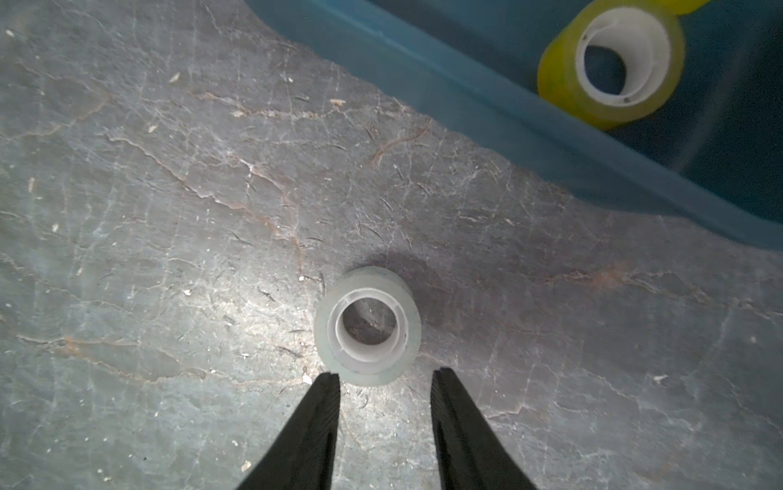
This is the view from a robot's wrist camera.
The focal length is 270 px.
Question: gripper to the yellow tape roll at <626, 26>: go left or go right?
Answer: right

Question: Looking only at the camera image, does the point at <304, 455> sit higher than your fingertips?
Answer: no

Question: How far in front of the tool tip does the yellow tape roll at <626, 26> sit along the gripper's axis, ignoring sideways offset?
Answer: 7.7 cm

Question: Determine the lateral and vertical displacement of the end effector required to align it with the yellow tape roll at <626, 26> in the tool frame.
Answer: right: 9.9 cm and up: 11.1 cm

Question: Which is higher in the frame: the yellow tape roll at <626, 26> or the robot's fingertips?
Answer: the yellow tape roll at <626, 26>

